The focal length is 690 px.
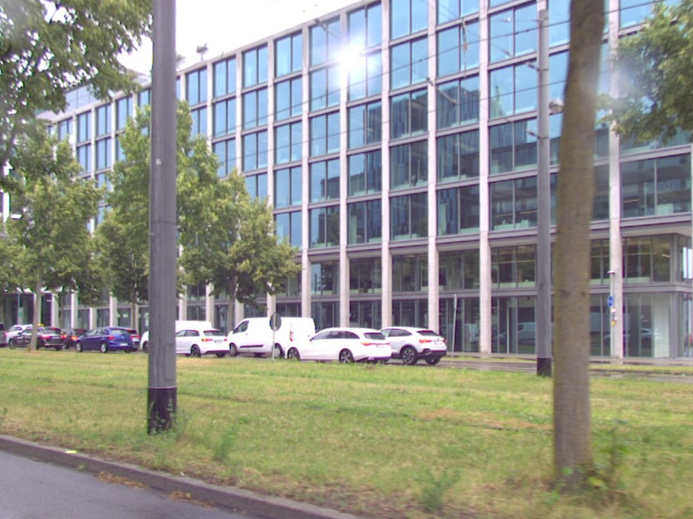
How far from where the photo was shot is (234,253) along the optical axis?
39672 millimetres

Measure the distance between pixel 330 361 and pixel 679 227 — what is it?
24.6m

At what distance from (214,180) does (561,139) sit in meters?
22.6

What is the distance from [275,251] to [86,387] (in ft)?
91.4

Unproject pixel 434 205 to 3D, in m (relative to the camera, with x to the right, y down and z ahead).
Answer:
(5.73, -3.43, 46.08)

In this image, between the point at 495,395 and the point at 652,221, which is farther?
the point at 652,221

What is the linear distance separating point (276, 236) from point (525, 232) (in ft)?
49.2

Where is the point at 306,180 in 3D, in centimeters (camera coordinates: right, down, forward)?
(-315, -586, 5320)

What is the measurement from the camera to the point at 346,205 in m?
50.9

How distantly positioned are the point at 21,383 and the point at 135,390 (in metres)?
3.49

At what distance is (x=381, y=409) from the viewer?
9613mm

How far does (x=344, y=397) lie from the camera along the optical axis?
36.9 feet

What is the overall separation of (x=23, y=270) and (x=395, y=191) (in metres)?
30.2

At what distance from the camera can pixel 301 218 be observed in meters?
53.1

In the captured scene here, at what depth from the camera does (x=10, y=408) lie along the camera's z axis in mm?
9086

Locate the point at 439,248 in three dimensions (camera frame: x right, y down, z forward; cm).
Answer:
(613, -68, 4648)

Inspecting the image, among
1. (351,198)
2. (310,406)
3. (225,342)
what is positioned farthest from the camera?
(351,198)

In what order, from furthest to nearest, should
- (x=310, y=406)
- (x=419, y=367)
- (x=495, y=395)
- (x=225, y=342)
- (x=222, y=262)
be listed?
(x=222, y=262) → (x=225, y=342) → (x=419, y=367) → (x=495, y=395) → (x=310, y=406)

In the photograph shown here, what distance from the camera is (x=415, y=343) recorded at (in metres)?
27.7

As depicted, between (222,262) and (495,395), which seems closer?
(495,395)

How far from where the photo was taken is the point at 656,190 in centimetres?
3795

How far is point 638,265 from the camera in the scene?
4128 centimetres

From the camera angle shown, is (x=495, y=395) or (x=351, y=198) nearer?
(x=495, y=395)
